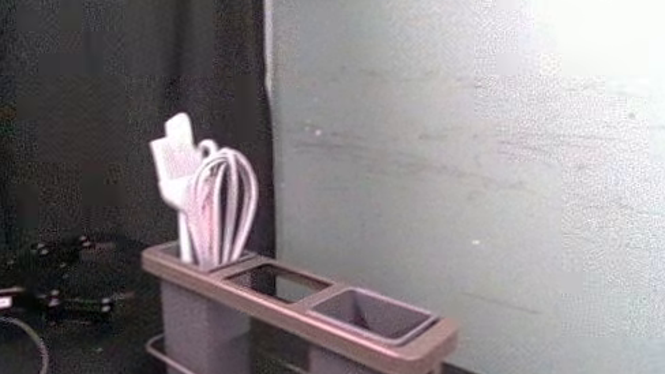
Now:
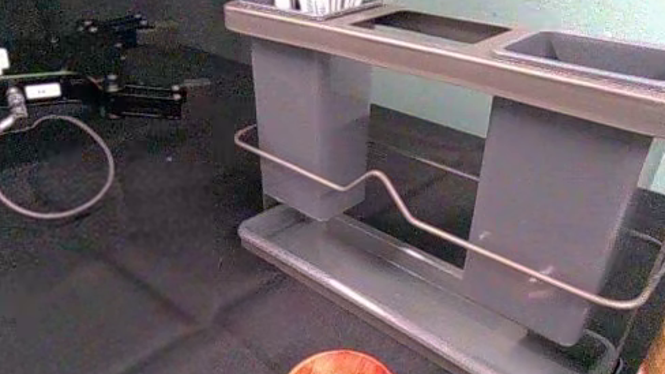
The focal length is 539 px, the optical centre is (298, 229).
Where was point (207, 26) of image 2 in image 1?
[149, 223]
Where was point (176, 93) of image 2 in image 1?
[105, 305]
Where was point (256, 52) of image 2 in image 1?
[163, 285]
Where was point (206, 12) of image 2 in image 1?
[149, 212]
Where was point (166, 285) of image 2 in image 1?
out of view
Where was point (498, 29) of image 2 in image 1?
[323, 284]
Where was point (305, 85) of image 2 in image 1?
[197, 313]
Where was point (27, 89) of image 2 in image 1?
out of view
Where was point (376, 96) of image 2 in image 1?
hidden
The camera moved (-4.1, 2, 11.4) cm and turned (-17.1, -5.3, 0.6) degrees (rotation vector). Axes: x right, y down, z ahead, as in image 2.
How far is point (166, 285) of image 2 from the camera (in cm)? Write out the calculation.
In image 1: out of view, so can't triangulate
Depth ≈ 34.7 cm
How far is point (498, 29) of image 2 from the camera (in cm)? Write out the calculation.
In image 1: (323, 284)
Lens distortion: small
Corrected for the turn = (323, 284) rotated by (17.1, 5.3, -0.6) degrees = (374, 121)
Disparity in x = 374 - 498 = -124 px
Pixels from centre = 374 - 298 = 76 px
Depth = (focal length × move right - pixels from centre × move ahead) / disparity = (539 × (-4.1) - 76 × 11.4) / (-124) = (-2209.9 - 866.4) / (-124) = -3076.3 / (-124) = 24.8 cm
